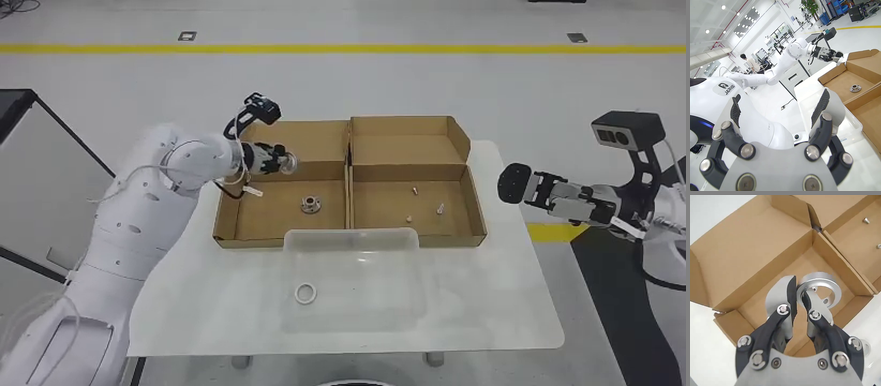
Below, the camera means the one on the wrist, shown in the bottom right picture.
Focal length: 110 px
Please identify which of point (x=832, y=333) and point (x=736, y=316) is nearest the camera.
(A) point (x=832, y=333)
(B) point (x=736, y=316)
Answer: (A)
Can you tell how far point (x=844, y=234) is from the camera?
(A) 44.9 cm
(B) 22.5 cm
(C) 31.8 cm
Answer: (C)
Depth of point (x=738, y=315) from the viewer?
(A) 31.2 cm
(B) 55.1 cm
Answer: (A)
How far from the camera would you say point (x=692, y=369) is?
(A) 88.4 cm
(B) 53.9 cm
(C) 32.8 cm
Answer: (C)
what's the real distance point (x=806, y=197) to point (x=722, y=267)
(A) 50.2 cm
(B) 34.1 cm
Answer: (B)
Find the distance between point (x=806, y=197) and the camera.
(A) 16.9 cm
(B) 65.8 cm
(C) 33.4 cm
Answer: (C)
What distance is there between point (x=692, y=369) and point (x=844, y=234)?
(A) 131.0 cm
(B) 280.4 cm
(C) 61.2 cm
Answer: (C)
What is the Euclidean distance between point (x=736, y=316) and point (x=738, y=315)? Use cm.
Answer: 1.1 cm.
